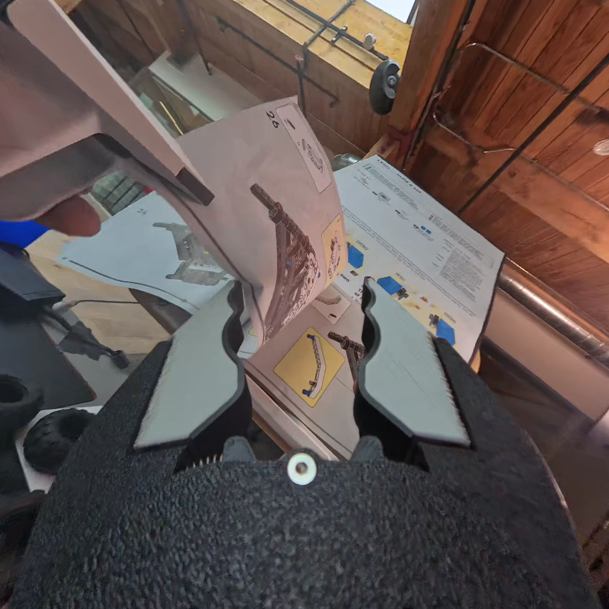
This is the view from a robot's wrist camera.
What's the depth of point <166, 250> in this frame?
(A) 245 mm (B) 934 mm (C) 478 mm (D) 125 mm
(A) 245 mm
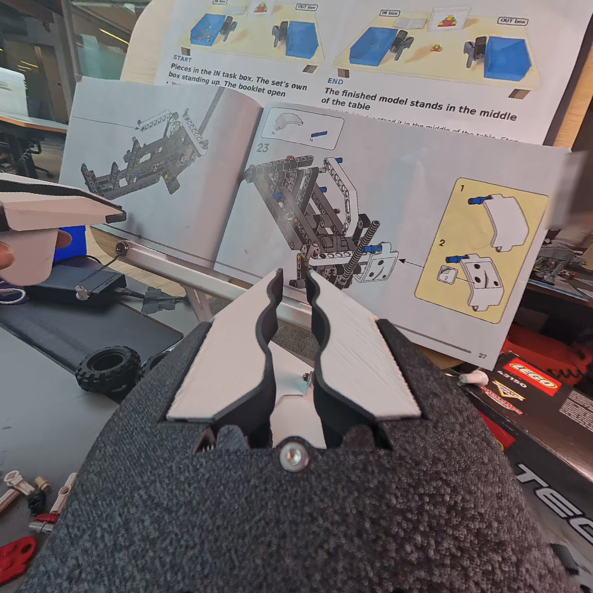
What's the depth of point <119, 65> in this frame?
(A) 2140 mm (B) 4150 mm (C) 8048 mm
(B) 4150 mm
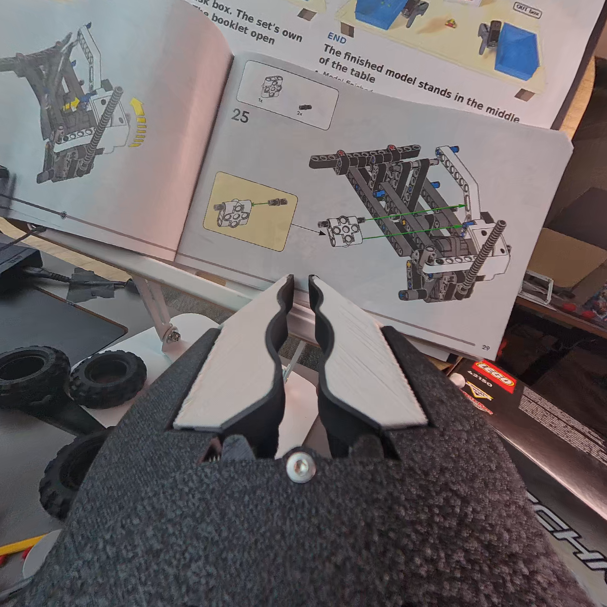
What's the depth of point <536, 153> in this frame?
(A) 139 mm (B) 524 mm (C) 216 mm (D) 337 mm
(A) 139 mm
